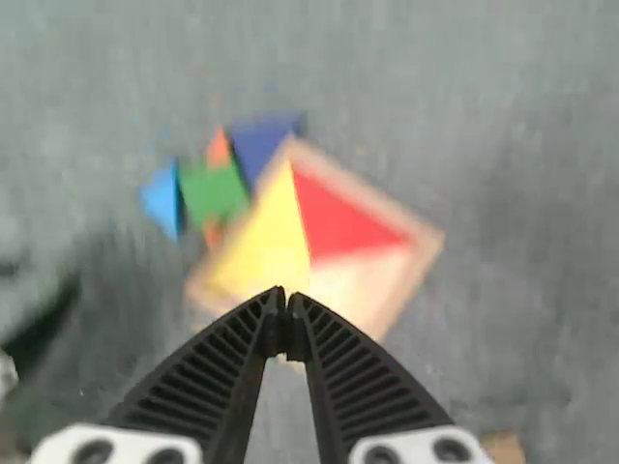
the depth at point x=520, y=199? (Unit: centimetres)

28.9 centimetres

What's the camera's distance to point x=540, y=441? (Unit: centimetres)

28.3 centimetres

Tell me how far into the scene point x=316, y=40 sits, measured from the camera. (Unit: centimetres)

29.4 centimetres

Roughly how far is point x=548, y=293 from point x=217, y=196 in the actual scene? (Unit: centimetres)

22.5 centimetres

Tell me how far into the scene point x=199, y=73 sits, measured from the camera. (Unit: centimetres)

30.4 centimetres

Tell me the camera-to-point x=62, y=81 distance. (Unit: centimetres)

30.9 centimetres

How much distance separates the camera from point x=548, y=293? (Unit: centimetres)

28.7 centimetres

